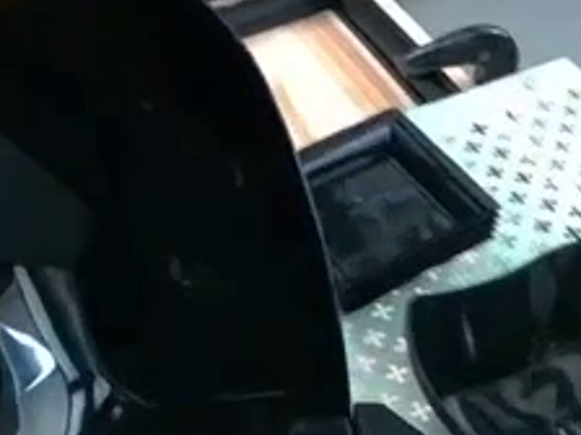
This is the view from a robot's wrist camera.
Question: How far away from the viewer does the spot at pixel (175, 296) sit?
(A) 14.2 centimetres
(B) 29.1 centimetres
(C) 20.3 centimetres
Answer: (A) 14.2 centimetres

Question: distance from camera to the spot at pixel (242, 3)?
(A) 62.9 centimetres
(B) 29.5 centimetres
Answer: (A) 62.9 centimetres

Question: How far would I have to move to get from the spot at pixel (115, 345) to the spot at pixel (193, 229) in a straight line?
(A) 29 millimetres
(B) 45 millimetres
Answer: (A) 29 millimetres

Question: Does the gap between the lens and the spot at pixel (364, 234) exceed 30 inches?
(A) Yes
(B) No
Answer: (B) No

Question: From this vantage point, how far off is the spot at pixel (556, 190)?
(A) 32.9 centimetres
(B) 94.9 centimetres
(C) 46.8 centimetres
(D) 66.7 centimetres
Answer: (A) 32.9 centimetres

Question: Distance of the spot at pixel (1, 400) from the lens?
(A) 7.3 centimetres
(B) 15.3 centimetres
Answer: (B) 15.3 centimetres

